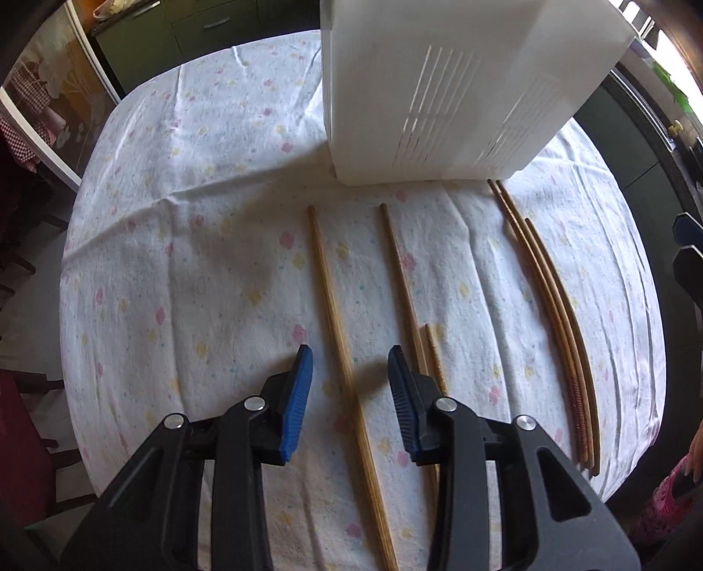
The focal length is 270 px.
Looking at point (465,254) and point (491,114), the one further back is point (465,254).
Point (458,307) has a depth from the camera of 13.8 centimeters.
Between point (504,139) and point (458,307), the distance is 9.9 centimeters.
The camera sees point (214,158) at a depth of 15.4 centimeters.
